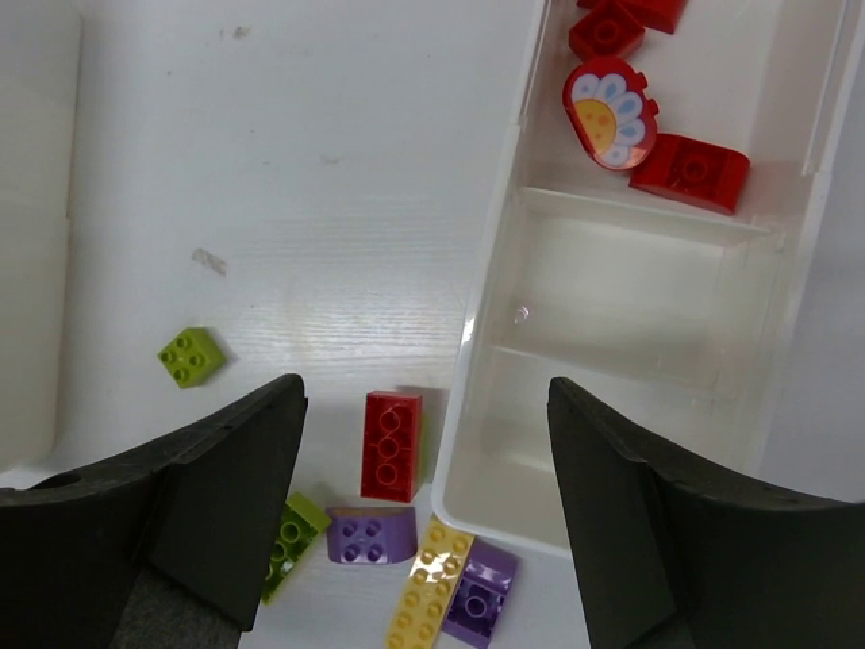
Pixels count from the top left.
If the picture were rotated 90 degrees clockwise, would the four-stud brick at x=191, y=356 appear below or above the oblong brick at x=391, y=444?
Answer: Above
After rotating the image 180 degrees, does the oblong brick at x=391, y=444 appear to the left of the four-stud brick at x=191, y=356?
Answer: Yes
